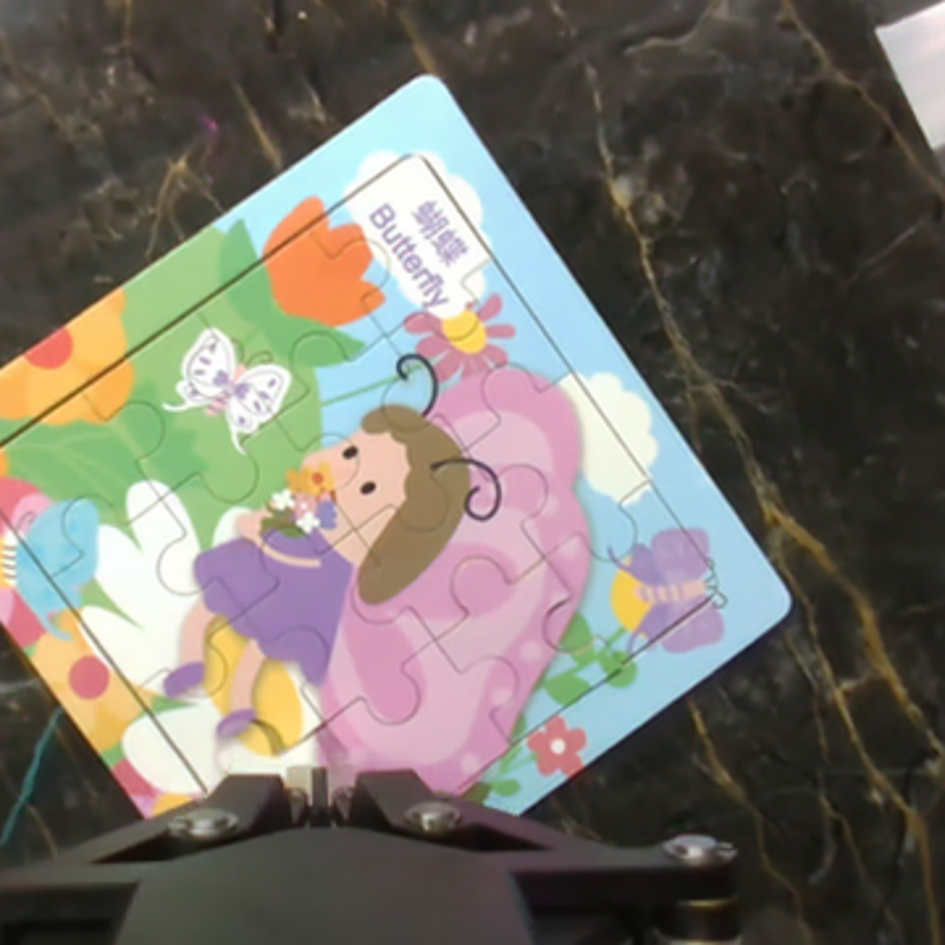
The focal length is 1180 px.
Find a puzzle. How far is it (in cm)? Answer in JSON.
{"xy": [337, 526], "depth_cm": 26.4}
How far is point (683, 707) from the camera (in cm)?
27.6
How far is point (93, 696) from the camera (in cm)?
26.1
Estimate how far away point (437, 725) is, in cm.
26.7
